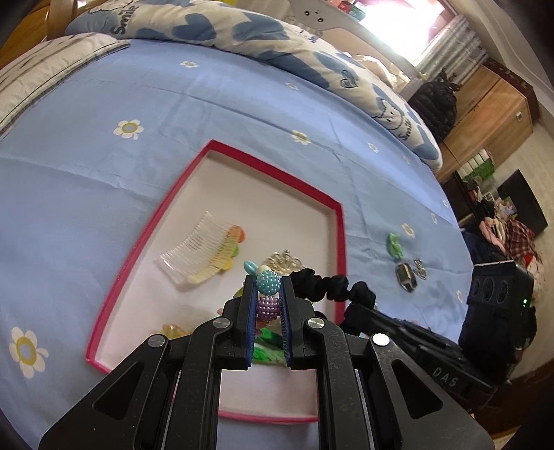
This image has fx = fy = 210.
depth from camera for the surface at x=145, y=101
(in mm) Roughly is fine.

276 mm

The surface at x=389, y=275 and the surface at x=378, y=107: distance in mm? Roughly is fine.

756 mm

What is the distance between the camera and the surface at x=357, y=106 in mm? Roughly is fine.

699 mm

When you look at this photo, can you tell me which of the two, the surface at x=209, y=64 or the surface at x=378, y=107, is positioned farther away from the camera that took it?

The surface at x=378, y=107

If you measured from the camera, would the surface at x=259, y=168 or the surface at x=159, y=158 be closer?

The surface at x=159, y=158

